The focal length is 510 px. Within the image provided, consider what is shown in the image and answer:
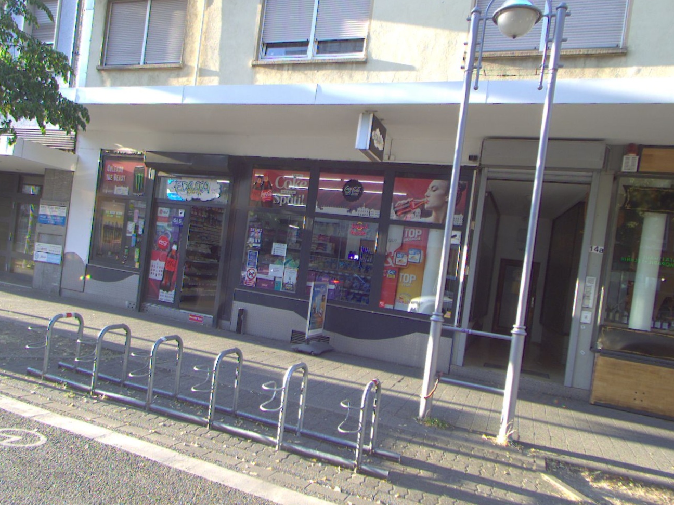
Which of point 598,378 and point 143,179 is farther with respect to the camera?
point 143,179

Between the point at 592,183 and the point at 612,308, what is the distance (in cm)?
274

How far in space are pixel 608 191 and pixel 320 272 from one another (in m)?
5.24

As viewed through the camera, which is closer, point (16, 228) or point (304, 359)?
point (304, 359)

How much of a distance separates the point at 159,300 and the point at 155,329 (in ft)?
5.26

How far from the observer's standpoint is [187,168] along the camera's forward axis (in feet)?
32.5

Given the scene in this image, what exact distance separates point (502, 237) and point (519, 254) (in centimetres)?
59

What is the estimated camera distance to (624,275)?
37.8 ft

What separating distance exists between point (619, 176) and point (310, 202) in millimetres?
4822

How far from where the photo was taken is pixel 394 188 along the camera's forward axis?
8.81 metres

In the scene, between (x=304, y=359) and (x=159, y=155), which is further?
(x=159, y=155)

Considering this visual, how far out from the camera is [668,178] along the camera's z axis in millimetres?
7413

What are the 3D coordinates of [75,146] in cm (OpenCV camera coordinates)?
(-589, -229, 1132)

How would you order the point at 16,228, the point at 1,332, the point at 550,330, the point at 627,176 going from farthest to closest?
the point at 16,228 → the point at 550,330 → the point at 627,176 → the point at 1,332

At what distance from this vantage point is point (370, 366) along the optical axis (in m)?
8.11

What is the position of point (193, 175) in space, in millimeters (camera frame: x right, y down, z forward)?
(-2863, -1477, 10118)

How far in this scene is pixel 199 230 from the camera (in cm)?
1526

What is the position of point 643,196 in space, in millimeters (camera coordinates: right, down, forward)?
(4303, -752, 7537)

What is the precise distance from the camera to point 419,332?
851 centimetres

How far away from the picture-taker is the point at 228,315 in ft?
32.0

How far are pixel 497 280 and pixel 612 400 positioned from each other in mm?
6218

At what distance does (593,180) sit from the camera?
782cm

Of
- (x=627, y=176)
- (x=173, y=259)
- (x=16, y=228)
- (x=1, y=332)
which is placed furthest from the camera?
(x=16, y=228)
